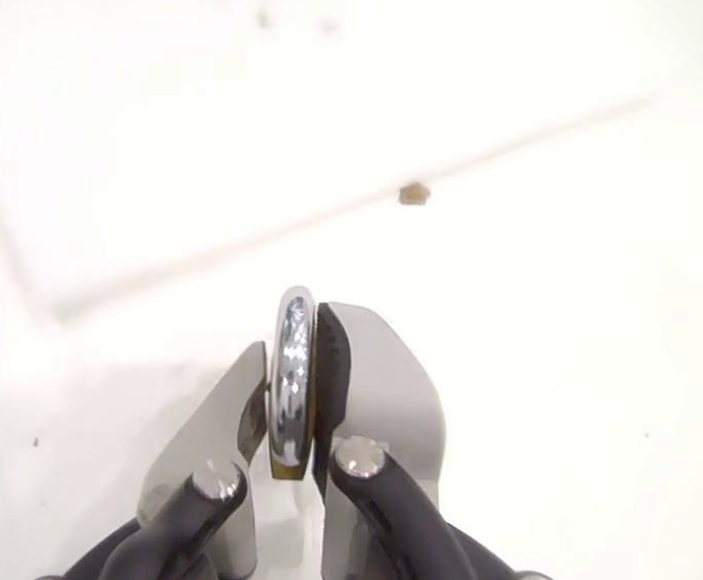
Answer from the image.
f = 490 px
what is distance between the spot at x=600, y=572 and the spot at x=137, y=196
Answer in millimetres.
Estimated: 212mm.
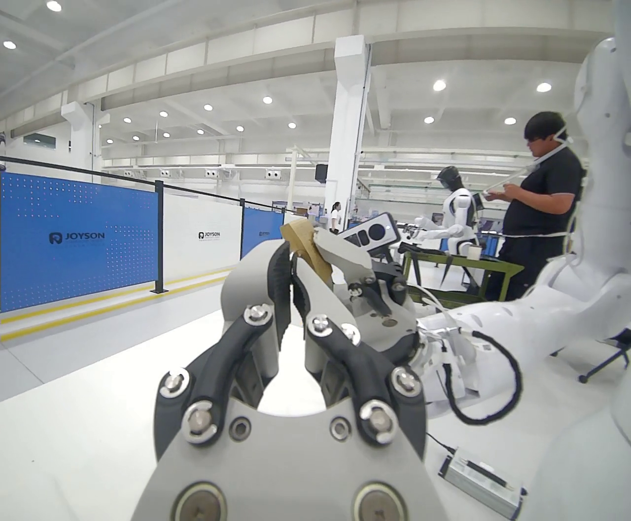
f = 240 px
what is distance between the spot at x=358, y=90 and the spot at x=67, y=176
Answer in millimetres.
Estimated: 4442mm.
